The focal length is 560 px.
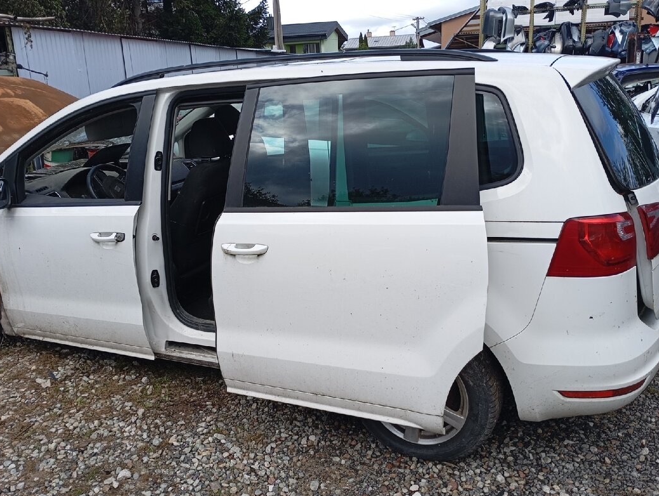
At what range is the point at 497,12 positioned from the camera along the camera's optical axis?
1630cm

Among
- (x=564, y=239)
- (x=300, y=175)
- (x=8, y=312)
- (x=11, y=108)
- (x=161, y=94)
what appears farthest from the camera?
(x=11, y=108)

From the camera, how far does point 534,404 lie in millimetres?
2336

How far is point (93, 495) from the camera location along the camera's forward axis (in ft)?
8.46

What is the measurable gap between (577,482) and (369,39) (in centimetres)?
6604

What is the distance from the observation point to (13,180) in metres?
3.39

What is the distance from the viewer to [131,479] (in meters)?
2.66

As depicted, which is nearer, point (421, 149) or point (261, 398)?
point (421, 149)

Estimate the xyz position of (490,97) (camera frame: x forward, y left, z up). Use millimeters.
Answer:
(2342, -672, 630)

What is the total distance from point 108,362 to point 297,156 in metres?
2.10

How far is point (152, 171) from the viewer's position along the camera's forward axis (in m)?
3.05

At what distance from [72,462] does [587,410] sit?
2415mm

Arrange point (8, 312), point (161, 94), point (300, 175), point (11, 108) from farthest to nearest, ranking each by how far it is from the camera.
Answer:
point (11, 108)
point (8, 312)
point (161, 94)
point (300, 175)

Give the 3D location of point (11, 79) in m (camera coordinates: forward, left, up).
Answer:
(6.09, 3.44, 1.83)

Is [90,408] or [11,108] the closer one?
[90,408]

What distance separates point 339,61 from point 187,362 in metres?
1.82

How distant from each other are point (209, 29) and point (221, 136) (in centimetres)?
2052

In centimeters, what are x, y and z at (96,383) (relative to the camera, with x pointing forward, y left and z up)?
(349, 144, -84)

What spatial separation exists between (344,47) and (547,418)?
5528 cm

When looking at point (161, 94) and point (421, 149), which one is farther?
point (161, 94)

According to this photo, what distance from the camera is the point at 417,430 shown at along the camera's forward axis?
2.62 metres

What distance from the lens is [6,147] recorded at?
5.08 m

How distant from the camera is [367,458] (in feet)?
8.97
